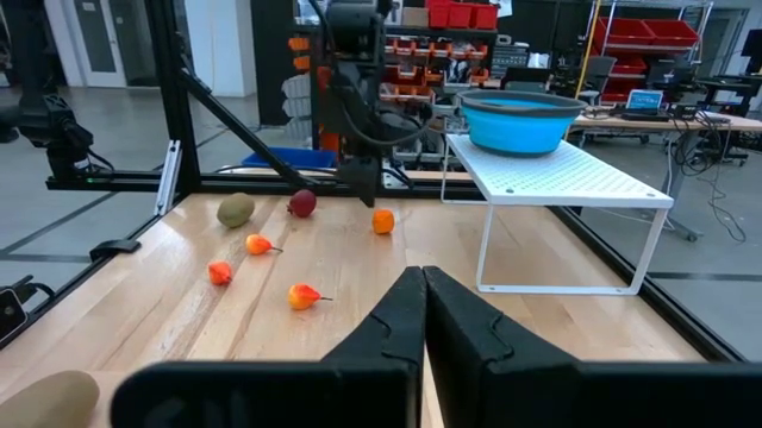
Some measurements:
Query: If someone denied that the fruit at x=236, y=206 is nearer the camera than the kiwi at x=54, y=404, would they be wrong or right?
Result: right
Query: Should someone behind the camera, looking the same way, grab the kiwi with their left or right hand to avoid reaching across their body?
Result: left
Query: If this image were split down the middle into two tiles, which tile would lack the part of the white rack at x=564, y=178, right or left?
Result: left
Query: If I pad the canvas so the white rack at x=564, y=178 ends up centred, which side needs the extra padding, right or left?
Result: right
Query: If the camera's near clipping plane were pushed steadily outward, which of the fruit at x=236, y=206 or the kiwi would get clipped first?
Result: the kiwi
